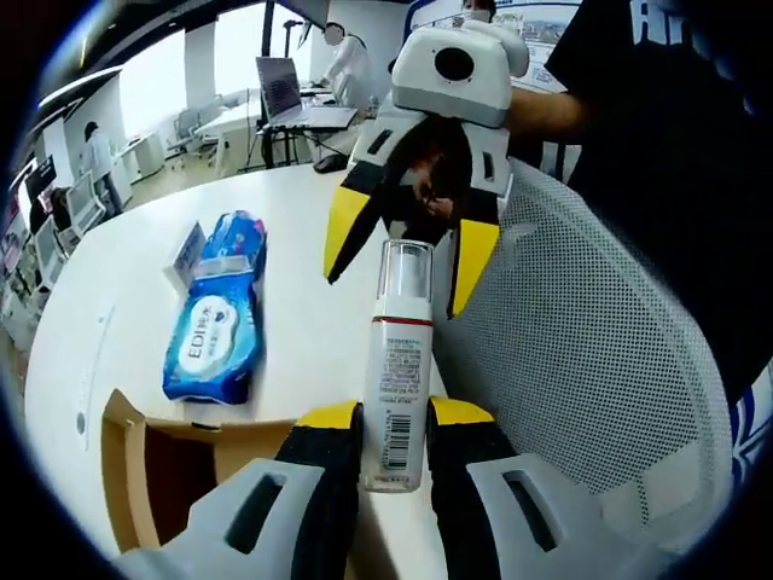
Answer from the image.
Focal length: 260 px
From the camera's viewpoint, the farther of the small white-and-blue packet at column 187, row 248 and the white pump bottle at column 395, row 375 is the small white-and-blue packet.
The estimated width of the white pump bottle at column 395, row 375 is three centimetres.
